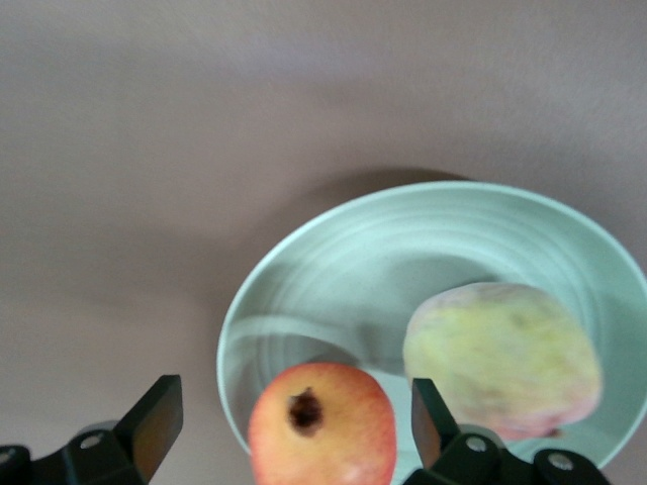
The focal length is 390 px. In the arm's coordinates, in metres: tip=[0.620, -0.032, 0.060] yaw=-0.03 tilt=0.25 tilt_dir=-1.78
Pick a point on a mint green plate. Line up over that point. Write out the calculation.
Mint green plate: pixel (335, 272)
Where the gripper would land: (309, 320)
Error right in the picture ≈ 0.014 m
Error up in the picture ≈ 0.029 m
Picture right, in the arm's axes = (cos(yaw), sin(yaw)) = (cos(-0.03), sin(-0.03)) = (1.000, -0.030)
Picture up, in the arm's axes = (-sin(yaw), cos(yaw)) = (0.030, 1.000)
Move = error right × picture right + error up × picture up = 0.014 × (1.000, -0.030) + 0.029 × (0.030, 1.000) = (0.015, 0.029) m
Target = tip + move = (0.620, -0.032) + (0.015, 0.029) = (0.635, -0.003) m
Length of the move = √(0.015² + 0.029²) = 0.033 m
Lined up already (within 0.02 m)? 0.033 ≥ 0.02, so no
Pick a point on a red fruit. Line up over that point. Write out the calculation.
Red fruit: pixel (321, 423)
Where the gripper would land: (309, 320)
Error right in the picture ≈ 0.009 m
Error up in the picture ≈ -0.014 m
Picture right, in the arm's axes = (cos(yaw), sin(yaw)) = (cos(-0.03), sin(-0.03)) = (1.000, -0.030)
Picture up, in the arm's axes = (-sin(yaw), cos(yaw)) = (0.030, 1.000)
Move = error right × picture right + error up × picture up = 0.009 × (1.000, -0.030) + (-0.014) × (0.030, 1.000) = (0.009, -0.014) m
Target = tip + move = (0.620, -0.032) + (0.009, -0.014) = (0.629, -0.046) m
Length of the move = √(0.009² + (-0.014)²) = 0.017 m
Lined up already (within 0.02 m)? 0.017 < 0.02, so yes
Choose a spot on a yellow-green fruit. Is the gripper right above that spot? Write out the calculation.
Yellow-green fruit: pixel (502, 357)
Where the gripper would land: (309, 320)
Error right in the picture ≈ 0.082 m
Error up in the picture ≈ 0.015 m, ignoring height (the point only appears below the landing spot because of the viewpoint)
Picture right, in the arm's axes = (cos(yaw), sin(yaw)) = (cos(-0.03), sin(-0.03)) = (1.000, -0.030)
Picture up, in the arm's axes = (-sin(yaw), cos(yaw)) = (0.030, 1.000)
Move = error right × picture right + error up × picture up = 0.082 × (1.000, -0.030) + 0.015 × (0.030, 1.000) = (0.082, 0.013) m
Target = tip + move = (0.620, -0.032) + (0.082, 0.013) = (0.702, -0.019) m
Length of the move = √(0.082² + 0.013²) = 0.083 m
Lined up (within 0.02 m)? 0.083 ≥ 0.02, so no
